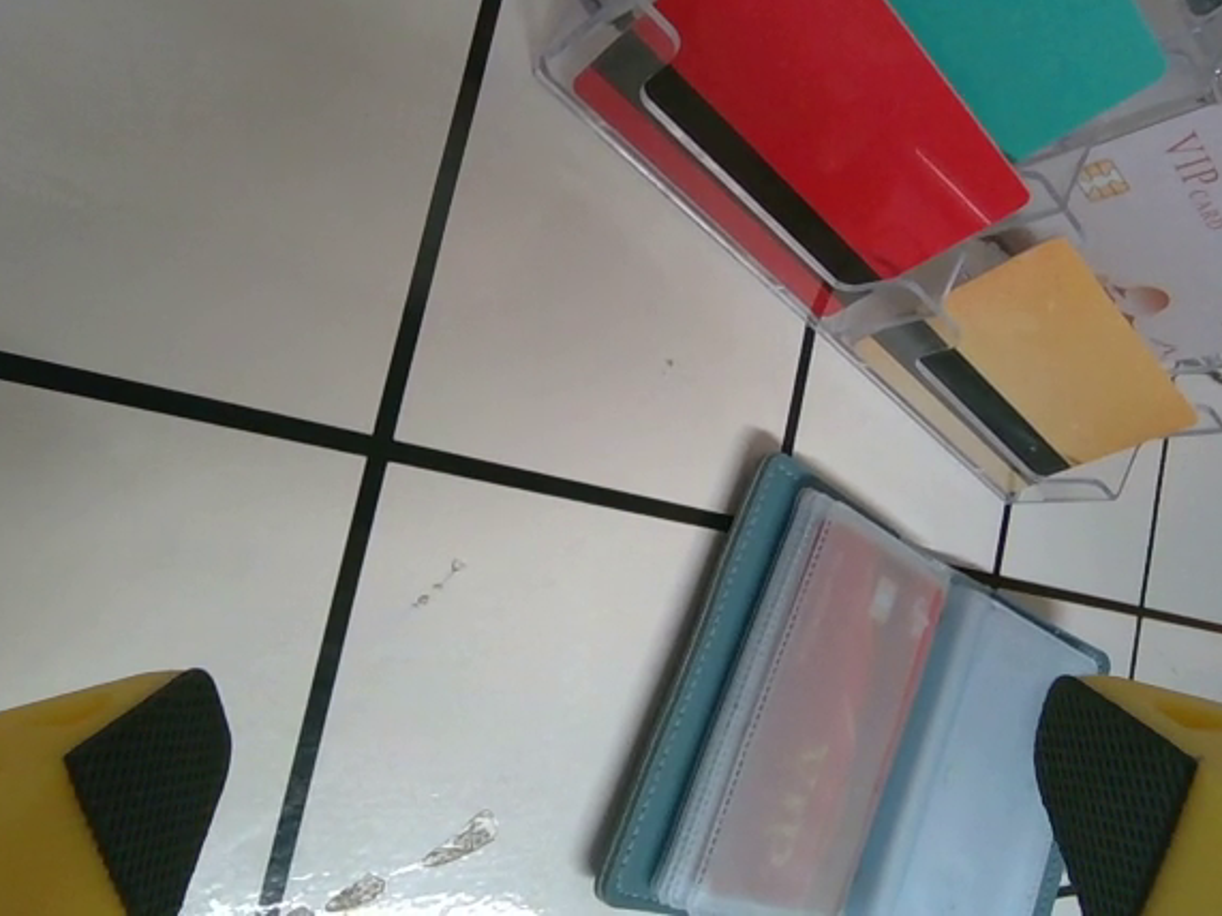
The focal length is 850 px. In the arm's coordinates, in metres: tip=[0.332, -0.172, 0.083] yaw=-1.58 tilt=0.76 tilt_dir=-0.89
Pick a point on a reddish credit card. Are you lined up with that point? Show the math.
Reddish credit card: at (797, 48)
Where the gripper would land if lowered vertically: (390, 592)
Gap right in the picture ≈ 0.062 m
Gap up in the picture ≈ 0.100 m
Picture right, in the arm's axes = (cos(yaw), sin(yaw)) = (cos(-1.58), sin(-1.58)) = (-0.009, -1.000)
Picture up, in the arm's axes = (-sin(yaw), cos(yaw)) = (1.000, -0.009)
Move = gap right · picture right + gap up · picture up = 0.062 · (-0.009, -1.000) + 0.100 · (1.000, -0.009) = (0.099, -0.063) m
Target = tip + move = (0.332, -0.172) + (0.099, -0.063) = (0.431, -0.235) m
Distance to move = √(0.099² + (-0.063)²) = 0.117 m
Lined up (within 0.02 m)? 0.117 ≥ 0.02, so no
